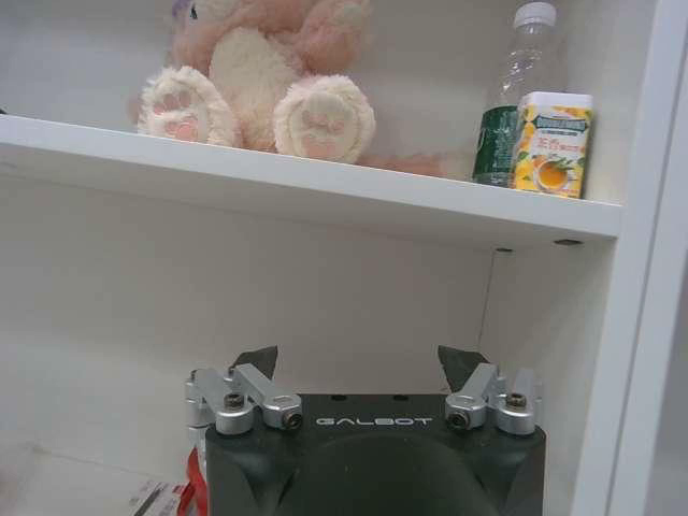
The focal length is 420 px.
Query: Given the small drink carton located at <554, 142> and the bear located at <263, 70>, return the one farther from the camera.
Result: bear
Query: pixel <30, 51> further than 8.1 in from cam
True or false?
Result: True.
Query: How far would I have to move to get from the small drink carton located at <554, 142> to the bear located at <263, 70> in a straight line, in inches? No need to be exact. Just the number.
Result: 10
Query: What's the depth to pixel <272, 175>, in inches? No need to be exact. Just the number.
Result: 10
